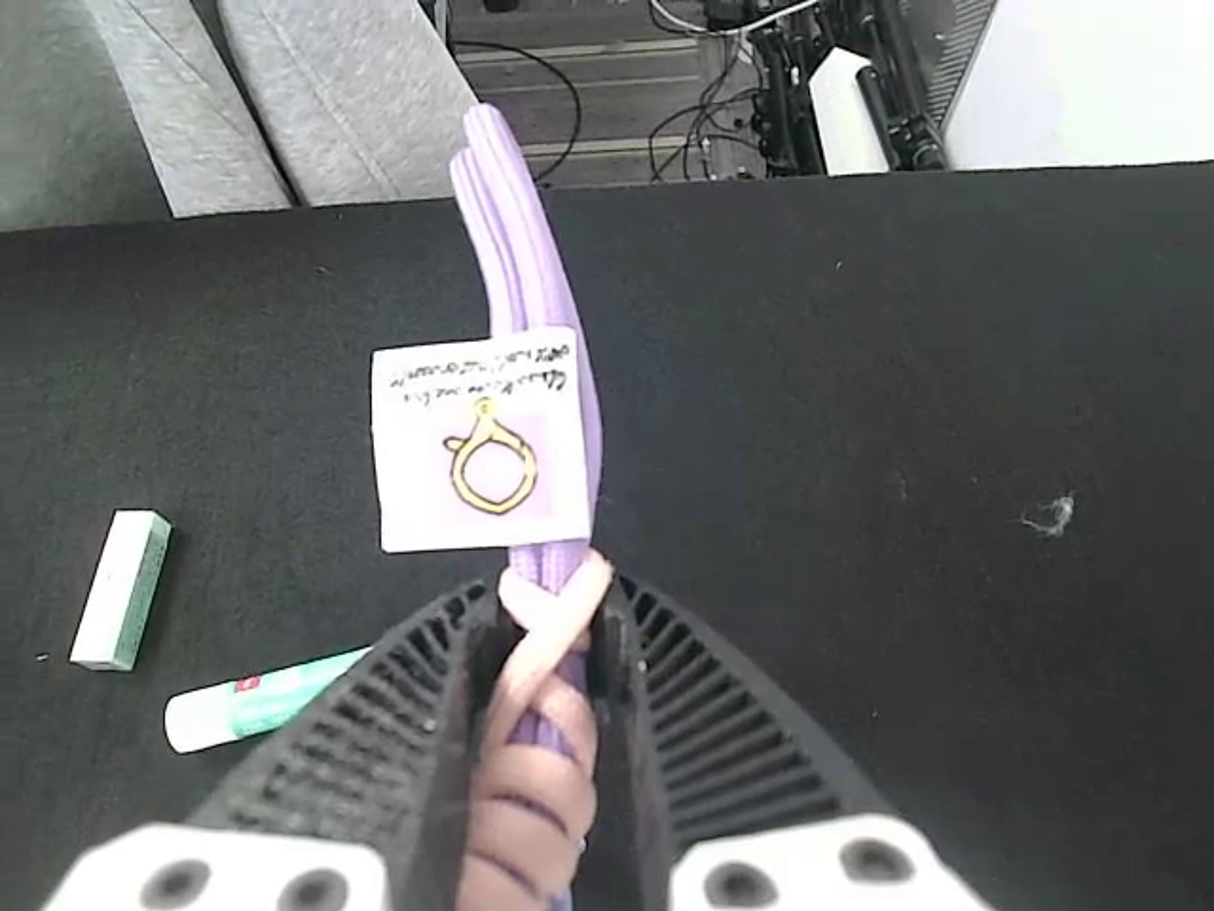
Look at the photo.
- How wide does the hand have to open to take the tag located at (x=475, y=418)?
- 1.3 inches
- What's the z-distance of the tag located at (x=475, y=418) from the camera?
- 5.1 inches
